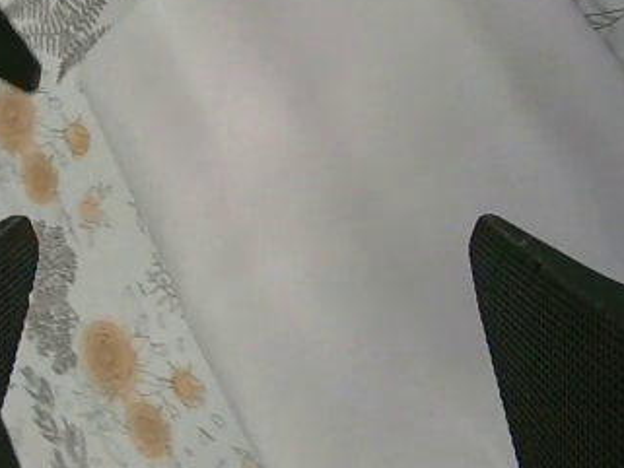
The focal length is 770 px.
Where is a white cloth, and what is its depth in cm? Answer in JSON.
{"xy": [356, 76], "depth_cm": 29.7}
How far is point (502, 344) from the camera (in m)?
0.131
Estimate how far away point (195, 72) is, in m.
0.327
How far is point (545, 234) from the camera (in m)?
0.264
